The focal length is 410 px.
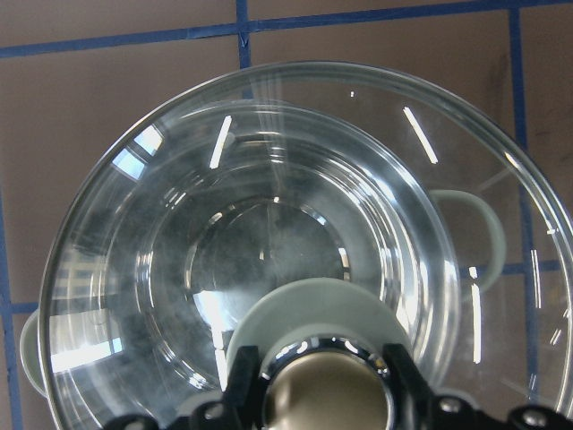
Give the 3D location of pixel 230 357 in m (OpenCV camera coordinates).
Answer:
(-0.023, 0.055, 0.156)

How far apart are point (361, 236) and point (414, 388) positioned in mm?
164

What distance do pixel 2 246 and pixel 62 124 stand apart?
0.127 metres

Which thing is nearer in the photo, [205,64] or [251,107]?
[251,107]

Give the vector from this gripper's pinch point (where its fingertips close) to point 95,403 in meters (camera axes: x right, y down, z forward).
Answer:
(-0.109, 0.036, 0.046)

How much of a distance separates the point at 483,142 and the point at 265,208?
148 millimetres

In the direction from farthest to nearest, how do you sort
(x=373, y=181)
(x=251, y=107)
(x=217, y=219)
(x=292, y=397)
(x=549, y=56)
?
(x=549, y=56) → (x=217, y=219) → (x=373, y=181) → (x=251, y=107) → (x=292, y=397)

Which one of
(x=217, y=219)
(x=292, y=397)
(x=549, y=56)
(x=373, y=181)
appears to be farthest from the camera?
(x=549, y=56)

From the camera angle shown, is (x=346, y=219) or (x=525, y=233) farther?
(x=525, y=233)

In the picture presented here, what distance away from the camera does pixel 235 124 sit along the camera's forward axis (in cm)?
22.4

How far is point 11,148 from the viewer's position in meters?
0.380

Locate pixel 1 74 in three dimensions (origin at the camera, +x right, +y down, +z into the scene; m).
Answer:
(-0.268, -0.127, 0.378)

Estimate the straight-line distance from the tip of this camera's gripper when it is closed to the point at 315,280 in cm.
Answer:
3.3

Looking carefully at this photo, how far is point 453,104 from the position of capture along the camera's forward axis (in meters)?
0.194

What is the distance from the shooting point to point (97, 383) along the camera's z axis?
0.212 metres

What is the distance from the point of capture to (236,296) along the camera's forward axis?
294 mm

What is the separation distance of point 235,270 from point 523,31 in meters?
0.327

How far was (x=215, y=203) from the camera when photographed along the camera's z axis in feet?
0.888

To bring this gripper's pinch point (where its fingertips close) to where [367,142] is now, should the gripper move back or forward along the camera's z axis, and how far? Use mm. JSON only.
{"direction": "forward", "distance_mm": 68}

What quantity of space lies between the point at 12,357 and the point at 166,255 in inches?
9.78

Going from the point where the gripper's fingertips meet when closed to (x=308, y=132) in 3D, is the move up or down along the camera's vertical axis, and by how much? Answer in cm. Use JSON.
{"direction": "up", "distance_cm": 10.5}

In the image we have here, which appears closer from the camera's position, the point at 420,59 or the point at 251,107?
the point at 251,107

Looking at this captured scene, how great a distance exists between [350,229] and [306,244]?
0.034 meters

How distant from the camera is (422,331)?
264 millimetres

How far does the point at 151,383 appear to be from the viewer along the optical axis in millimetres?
238

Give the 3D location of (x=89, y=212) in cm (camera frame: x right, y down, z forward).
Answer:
(-10.0, 0.0, 20.3)

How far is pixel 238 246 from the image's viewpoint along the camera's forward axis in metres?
0.293
